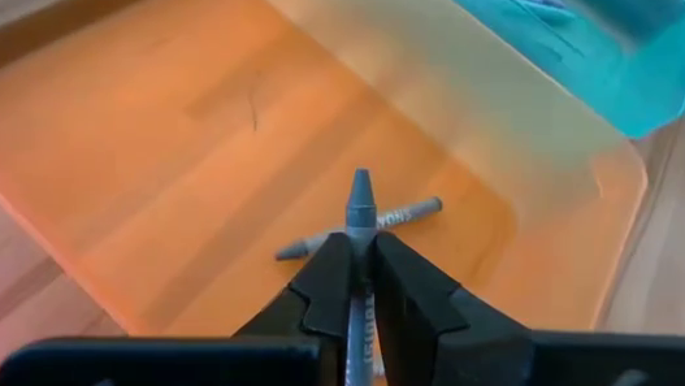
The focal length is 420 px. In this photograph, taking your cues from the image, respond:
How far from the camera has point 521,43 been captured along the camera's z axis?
0.974 feet

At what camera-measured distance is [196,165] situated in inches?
7.37

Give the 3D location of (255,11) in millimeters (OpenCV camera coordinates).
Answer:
(-51, -105, 239)

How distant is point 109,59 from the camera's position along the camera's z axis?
0.646 ft

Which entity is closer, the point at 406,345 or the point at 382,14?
the point at 406,345

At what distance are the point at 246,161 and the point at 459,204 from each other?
112 mm

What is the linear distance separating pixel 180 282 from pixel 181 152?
5.9 centimetres

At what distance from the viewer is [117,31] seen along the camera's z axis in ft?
0.673

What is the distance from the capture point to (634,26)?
1.105ft

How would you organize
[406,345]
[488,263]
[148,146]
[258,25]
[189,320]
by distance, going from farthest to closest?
[258,25]
[488,263]
[148,146]
[189,320]
[406,345]

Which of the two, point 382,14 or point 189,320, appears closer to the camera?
point 189,320

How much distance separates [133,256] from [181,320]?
32mm

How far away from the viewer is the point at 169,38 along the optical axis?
21.3cm

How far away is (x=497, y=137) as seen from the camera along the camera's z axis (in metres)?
0.226

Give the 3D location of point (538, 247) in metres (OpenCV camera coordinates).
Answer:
(0.103, 0.029, 0.225)

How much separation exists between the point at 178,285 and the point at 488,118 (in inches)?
6.71

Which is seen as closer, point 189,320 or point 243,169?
point 189,320

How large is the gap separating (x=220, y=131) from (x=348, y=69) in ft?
0.282

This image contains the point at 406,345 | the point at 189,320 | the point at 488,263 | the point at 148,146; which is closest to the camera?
the point at 406,345

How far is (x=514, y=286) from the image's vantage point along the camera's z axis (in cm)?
21.3

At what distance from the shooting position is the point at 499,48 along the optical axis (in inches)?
7.71

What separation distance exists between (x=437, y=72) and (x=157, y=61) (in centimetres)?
14.4

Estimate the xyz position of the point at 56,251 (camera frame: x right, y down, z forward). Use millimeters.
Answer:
(-110, 23, 158)
